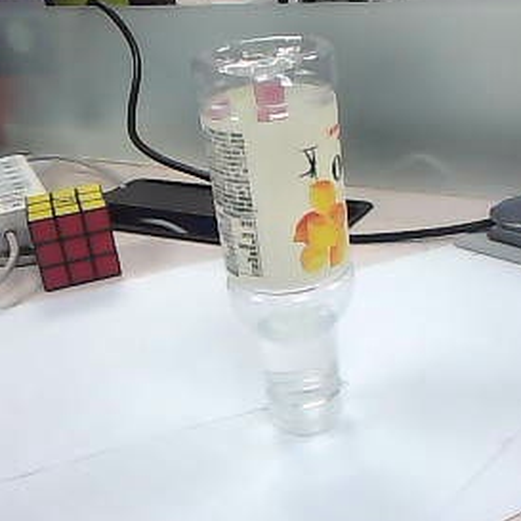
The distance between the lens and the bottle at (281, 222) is 39.4 cm.
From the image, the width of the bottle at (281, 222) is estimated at 6.2 cm.
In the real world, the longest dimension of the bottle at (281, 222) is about 20.3 cm.
